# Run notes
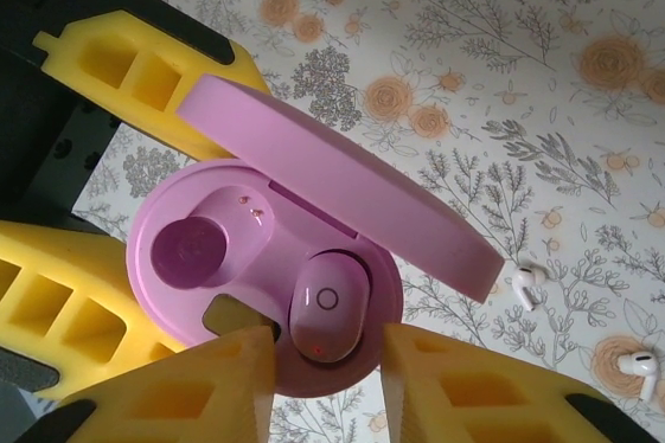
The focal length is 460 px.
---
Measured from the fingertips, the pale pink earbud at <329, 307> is 1.2 cm away.
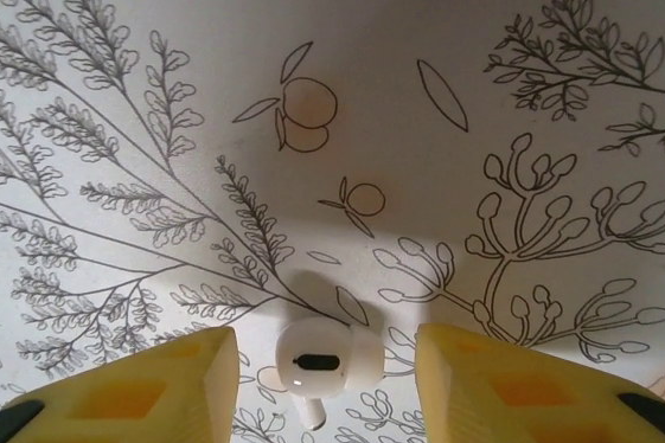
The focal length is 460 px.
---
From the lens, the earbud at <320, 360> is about 8.4 cm away.
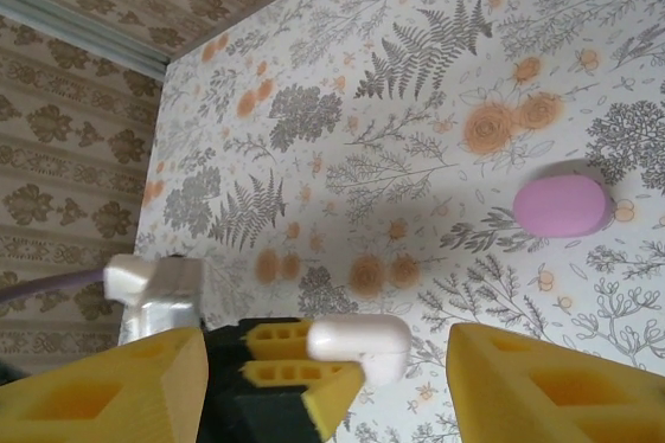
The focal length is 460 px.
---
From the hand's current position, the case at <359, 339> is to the right.
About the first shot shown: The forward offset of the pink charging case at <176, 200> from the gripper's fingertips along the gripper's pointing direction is 1.1 cm.
